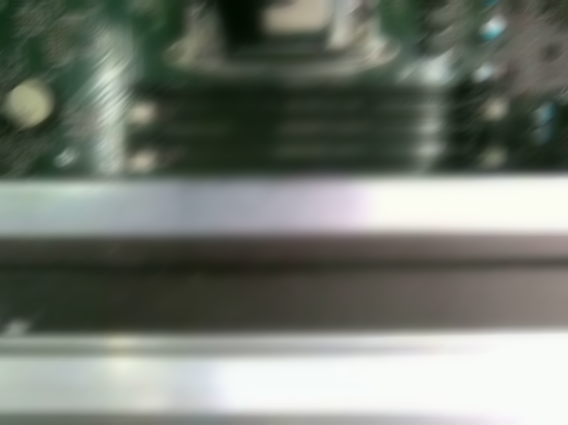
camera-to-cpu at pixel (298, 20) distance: 0.185m
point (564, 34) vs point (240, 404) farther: point (240, 404)
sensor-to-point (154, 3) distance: 0.190m
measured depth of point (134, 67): 0.193m
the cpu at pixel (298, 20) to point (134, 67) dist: 0.076m
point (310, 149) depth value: 0.197m
